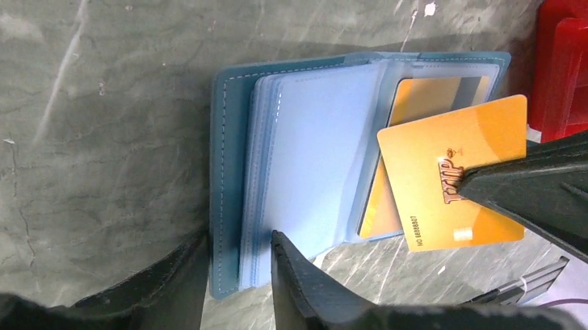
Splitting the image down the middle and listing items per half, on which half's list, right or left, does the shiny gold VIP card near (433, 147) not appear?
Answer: left
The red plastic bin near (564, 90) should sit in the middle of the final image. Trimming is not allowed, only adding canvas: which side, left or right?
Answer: right
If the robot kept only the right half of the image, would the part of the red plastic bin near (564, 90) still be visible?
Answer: yes
